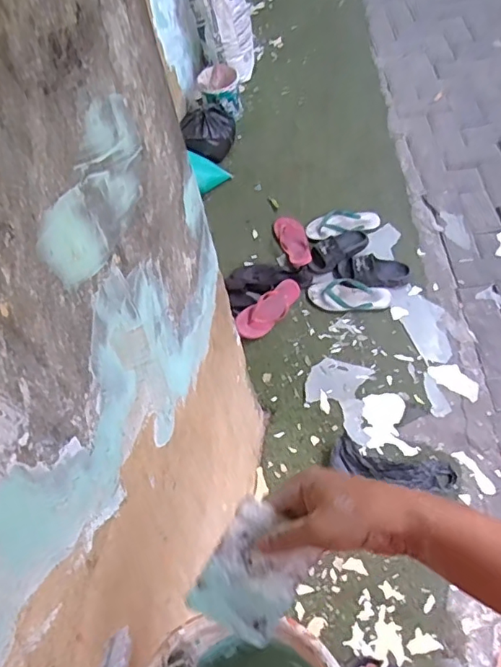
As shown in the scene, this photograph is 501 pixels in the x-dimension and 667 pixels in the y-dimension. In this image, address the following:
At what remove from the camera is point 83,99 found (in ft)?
1.547

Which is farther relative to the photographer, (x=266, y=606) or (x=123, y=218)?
(x=123, y=218)

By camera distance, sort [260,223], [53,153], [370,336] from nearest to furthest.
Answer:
1. [53,153]
2. [370,336]
3. [260,223]

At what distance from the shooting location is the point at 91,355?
50.4 centimetres

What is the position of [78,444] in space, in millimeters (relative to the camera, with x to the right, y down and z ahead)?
(-153, 99, 485)

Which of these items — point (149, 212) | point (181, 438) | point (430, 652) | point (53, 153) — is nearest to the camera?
point (53, 153)

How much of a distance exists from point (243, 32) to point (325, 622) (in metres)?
2.319

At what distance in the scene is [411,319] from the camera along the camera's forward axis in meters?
1.670

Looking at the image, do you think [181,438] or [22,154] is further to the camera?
[181,438]

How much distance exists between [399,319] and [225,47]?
4.950 ft

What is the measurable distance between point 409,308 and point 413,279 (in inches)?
4.40

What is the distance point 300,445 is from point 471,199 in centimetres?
114.0

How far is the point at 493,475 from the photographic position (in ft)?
4.680

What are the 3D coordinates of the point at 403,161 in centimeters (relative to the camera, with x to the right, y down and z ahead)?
(60.3, -68.1, 214.8)

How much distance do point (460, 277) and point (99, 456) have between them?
1.542 meters

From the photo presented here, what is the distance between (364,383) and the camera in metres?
1.550

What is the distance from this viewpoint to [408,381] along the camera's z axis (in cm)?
155.4

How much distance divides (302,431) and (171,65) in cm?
163.9

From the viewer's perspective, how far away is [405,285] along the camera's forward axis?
173.1 cm

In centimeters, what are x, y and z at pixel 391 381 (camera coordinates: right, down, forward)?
(40.2, 13.8, 154.8)

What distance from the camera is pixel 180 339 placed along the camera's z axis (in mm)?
761

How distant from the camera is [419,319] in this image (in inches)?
66.07

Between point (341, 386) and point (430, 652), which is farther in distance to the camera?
point (341, 386)
